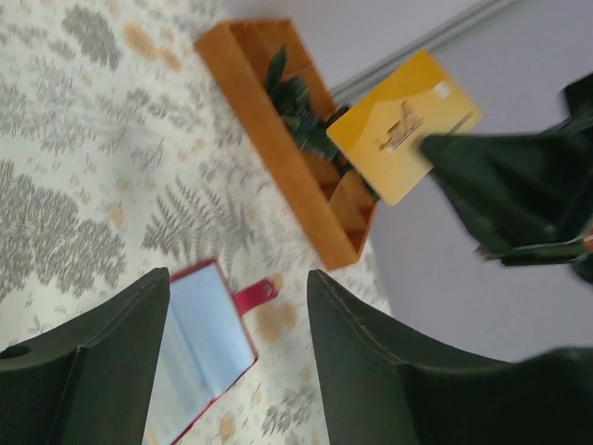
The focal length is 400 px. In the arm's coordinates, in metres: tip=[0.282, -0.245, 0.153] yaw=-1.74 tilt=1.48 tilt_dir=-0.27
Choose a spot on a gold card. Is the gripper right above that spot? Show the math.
Gold card: at (418, 106)
Going straight down, the gripper lands at: (46, 347)
Error right in the image ≈ 0.077 m
Error up in the image ≈ 0.113 m
Image right, in the arm's axes = (cos(yaw), sin(yaw)) = (cos(-1.74), sin(-1.74)) = (-0.168, -0.986)
Image up, in the arm's axes = (-sin(yaw), cos(yaw)) = (0.986, -0.168)
Move = error right × image right + error up × image up = 0.077 × (-0.168, -0.986) + 0.113 × (0.986, -0.168) = (0.098, -0.095) m
Goal = tip + move = (0.282, -0.245) + (0.098, -0.095) = (0.380, -0.340) m
Length of the move = √(0.098² + (-0.095)²) = 0.136 m
Lined up (within 0.02 m)? 0.136 ≥ 0.02, so no
